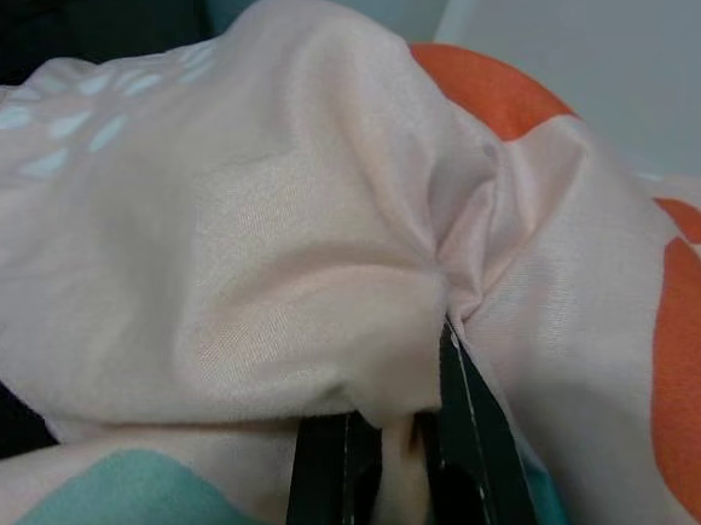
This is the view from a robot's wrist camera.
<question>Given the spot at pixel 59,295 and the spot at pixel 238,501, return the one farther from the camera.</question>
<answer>spot at pixel 59,295</answer>
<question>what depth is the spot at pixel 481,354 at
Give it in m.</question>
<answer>0.094</answer>
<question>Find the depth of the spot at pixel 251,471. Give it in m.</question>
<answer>0.076</answer>
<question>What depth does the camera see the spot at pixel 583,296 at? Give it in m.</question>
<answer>0.091</answer>
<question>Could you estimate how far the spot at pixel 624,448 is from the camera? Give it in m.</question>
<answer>0.078</answer>
